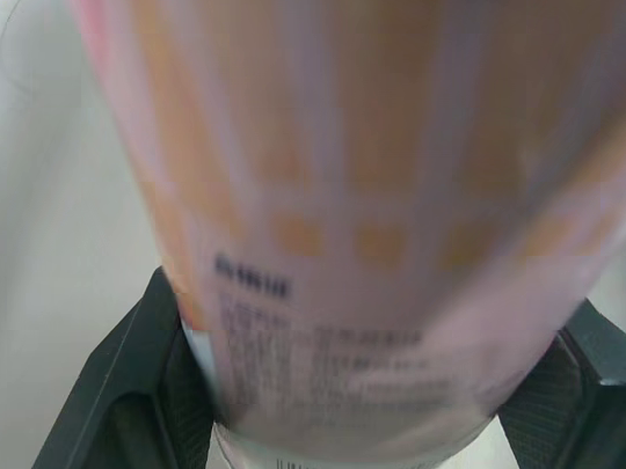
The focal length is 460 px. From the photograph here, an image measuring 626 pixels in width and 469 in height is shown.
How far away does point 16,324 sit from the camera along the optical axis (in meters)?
0.13

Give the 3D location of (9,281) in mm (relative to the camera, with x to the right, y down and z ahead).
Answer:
(-90, 14, 132)

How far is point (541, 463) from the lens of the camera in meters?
0.07

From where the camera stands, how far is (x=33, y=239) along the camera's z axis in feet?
0.45

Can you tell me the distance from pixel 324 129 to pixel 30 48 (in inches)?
6.51

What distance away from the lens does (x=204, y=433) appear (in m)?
0.07

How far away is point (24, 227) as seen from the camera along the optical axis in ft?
0.45

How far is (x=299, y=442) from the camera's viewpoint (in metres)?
0.06

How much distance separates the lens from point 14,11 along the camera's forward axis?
0.17 meters

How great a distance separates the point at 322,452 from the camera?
0.06 metres

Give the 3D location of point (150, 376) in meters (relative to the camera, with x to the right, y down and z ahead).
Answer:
(-0.021, 0.018, 0.058)

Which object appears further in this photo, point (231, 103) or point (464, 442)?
point (464, 442)

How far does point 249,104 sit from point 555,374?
55mm

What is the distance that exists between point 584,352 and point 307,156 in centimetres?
4.6

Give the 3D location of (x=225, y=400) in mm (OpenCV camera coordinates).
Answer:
(-13, 24, 65)

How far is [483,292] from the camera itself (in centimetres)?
5.6

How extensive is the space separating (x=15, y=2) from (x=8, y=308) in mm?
119

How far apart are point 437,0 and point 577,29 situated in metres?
0.01

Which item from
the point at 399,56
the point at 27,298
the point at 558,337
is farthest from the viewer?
the point at 27,298

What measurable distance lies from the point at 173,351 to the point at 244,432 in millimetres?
17

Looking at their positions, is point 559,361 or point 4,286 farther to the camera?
point 4,286

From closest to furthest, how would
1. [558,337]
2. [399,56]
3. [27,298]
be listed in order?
[399,56]
[558,337]
[27,298]

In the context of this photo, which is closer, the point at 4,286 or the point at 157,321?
the point at 157,321
